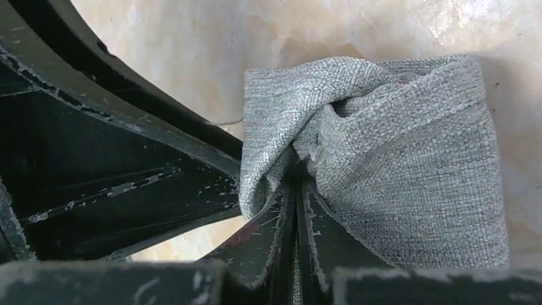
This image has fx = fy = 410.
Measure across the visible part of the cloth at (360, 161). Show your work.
Physical size ≈ 7.6 cm
Opposite edges: (241, 161), (498, 161)
Size in the image = 498 - 241 = 257 px
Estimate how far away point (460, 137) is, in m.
0.10
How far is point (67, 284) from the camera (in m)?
0.03
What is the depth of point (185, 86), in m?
0.22
